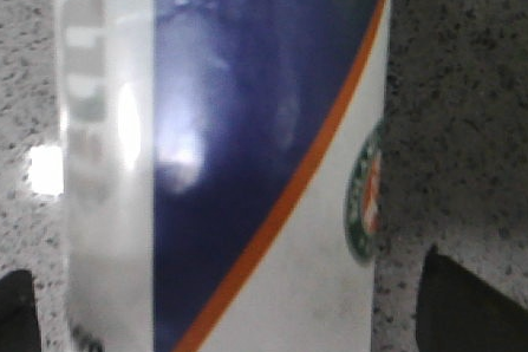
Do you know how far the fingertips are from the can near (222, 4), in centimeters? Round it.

6 centimeters.

